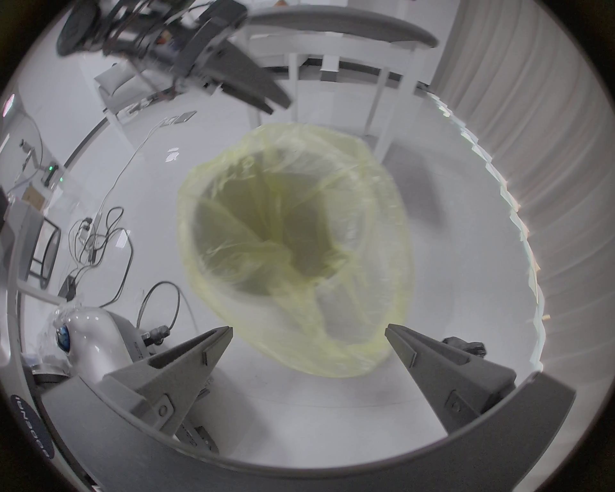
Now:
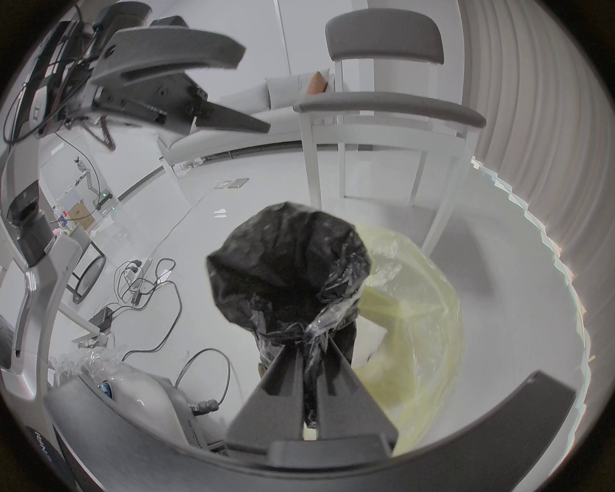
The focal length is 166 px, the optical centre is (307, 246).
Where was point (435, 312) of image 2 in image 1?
[355, 203]
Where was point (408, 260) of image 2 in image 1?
[329, 154]
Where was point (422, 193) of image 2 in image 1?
[381, 126]
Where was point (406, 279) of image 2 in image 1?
[327, 173]
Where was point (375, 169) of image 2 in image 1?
[334, 99]
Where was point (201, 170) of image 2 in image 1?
[147, 112]
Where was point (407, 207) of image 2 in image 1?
[362, 136]
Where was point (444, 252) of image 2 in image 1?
[393, 180]
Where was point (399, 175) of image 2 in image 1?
[359, 106]
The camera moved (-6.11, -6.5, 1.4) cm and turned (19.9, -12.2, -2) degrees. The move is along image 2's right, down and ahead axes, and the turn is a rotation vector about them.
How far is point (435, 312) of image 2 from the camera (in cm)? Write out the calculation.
Same point in image 1: (355, 203)
Lens distortion: too large to triangulate
Estimated depth ≈ 16.5 cm
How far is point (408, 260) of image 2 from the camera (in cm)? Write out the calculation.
Same point in image 1: (329, 154)
Lens distortion: too large to triangulate
Estimated depth ≈ 20.8 cm
